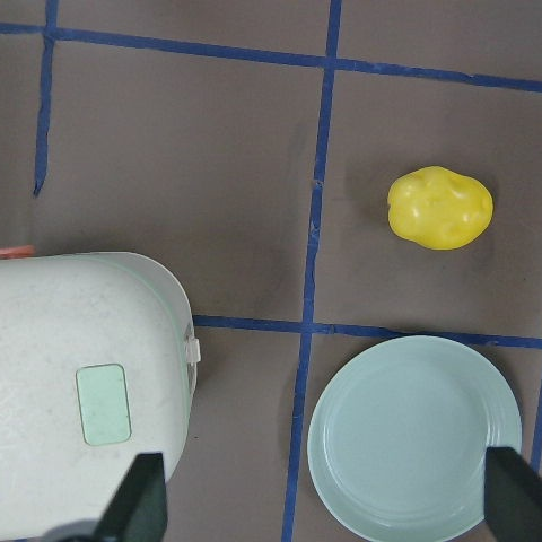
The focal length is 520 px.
end effector lateral offset to the cooker:
6 inches left
distance, fingertips to the green plate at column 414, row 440:
14 inches
the cooker forward separation from fingertips along the tool axis:
5 inches
